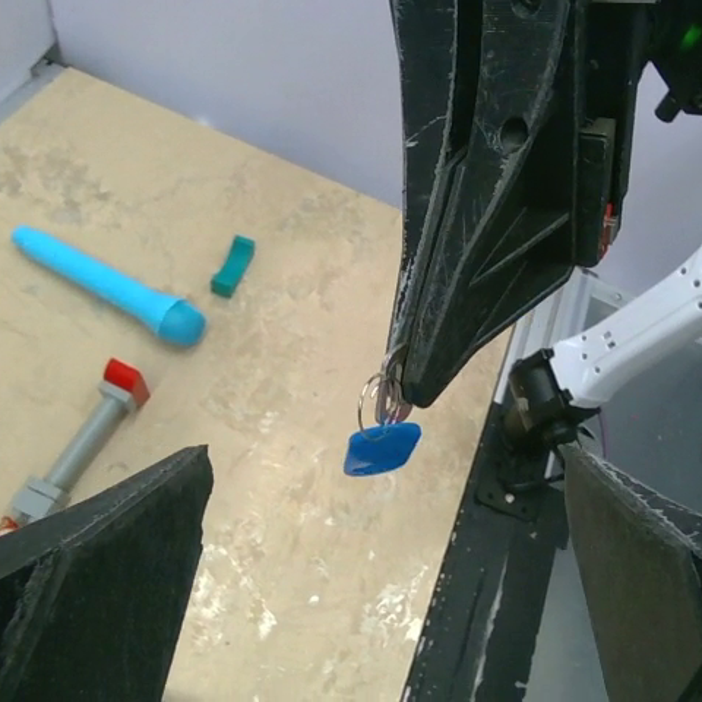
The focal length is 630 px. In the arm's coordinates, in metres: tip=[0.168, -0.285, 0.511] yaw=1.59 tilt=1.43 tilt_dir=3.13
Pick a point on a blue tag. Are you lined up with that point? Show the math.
Blue tag: pixel (382, 445)
Going straight down, the gripper lands at: (275, 684)
Gap right in the picture ~ 0.005 m
Gap up in the picture ~ 0.020 m
Picture right, in the arm's axes = (cos(yaw), sin(yaw)) = (cos(1.59), sin(1.59)) = (-0.019, 1.000)
Picture up, in the arm's axes = (-sin(yaw), cos(yaw)) = (-1.000, -0.019)
Move = gap right * picture right + gap up * picture up = 0.005 * (-0.019, 1.000) + 0.020 * (-1.000, -0.019) = (-0.020, 0.005) m
New position = tip + move = (0.168, -0.285) + (-0.020, 0.005) = (0.148, -0.280) m
Distance to move = sqrt((-0.020)**2 + 0.005**2) = 0.021 m
Lined up (within 0.02 m)? 0.021 >= 0.02, so no
